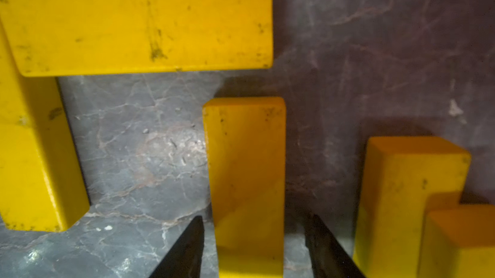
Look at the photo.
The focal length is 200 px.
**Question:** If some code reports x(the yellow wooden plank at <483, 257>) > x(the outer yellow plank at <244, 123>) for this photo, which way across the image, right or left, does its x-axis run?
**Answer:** right

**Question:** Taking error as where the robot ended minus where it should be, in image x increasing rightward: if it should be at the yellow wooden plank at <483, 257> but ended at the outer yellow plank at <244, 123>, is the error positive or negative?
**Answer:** negative

